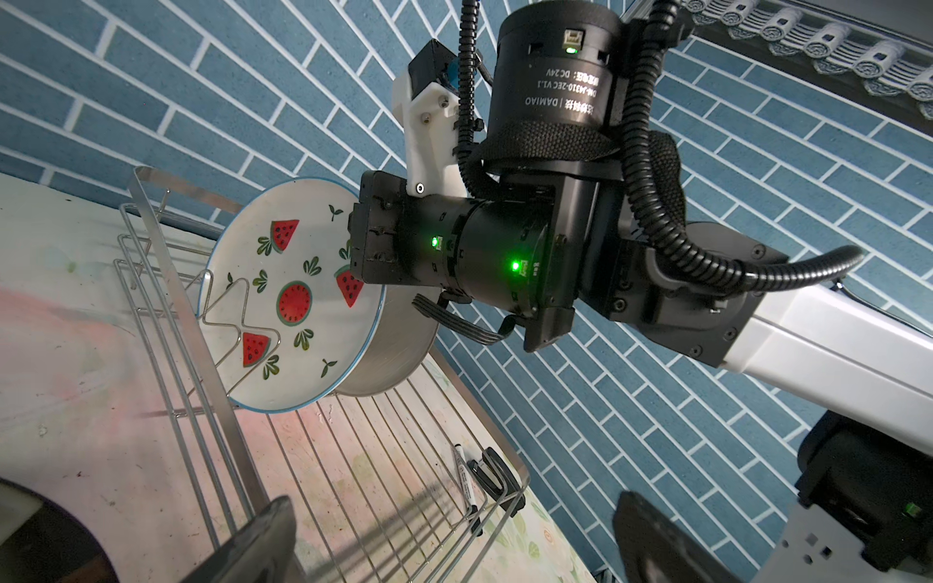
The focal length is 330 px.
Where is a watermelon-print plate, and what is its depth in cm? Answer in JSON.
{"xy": [309, 320], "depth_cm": 29.0}
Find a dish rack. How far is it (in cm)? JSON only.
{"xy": [413, 539], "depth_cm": 35.1}
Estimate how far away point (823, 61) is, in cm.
57.1
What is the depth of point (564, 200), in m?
0.128
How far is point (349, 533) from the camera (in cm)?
31.1
